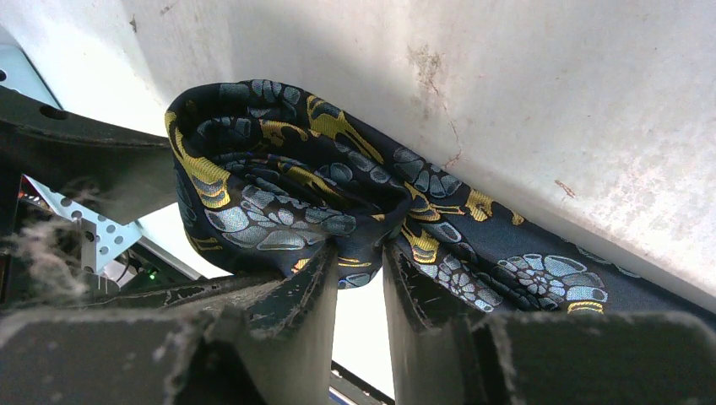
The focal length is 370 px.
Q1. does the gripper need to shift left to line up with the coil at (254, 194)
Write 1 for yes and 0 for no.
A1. 1

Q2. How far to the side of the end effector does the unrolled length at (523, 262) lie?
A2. Roughly 58 mm right for the unrolled length at (523, 262).

